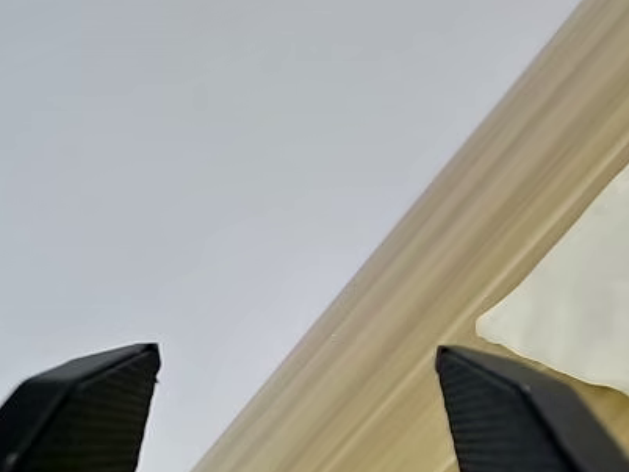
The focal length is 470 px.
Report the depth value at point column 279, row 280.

roughly 62.1 cm

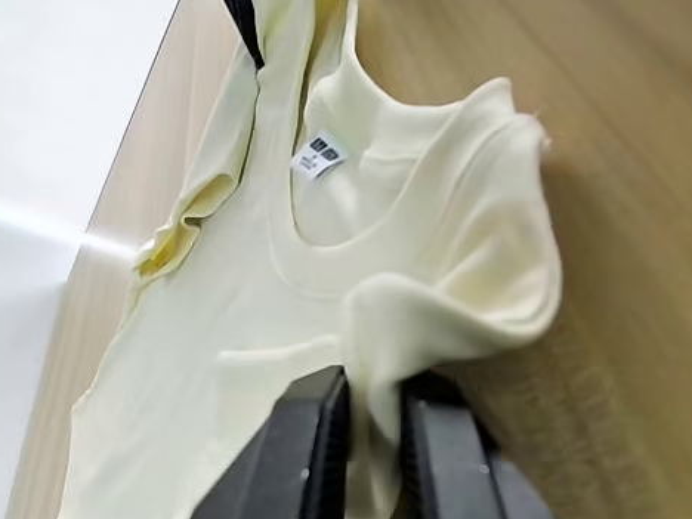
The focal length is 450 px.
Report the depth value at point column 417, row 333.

roughly 8.1 cm

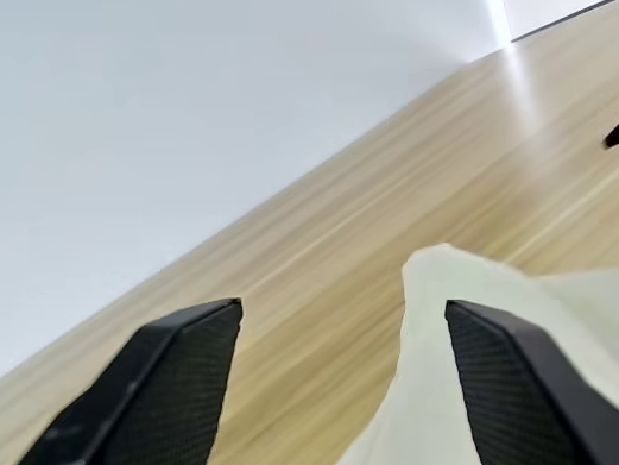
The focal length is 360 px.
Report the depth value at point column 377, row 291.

roughly 27.8 cm

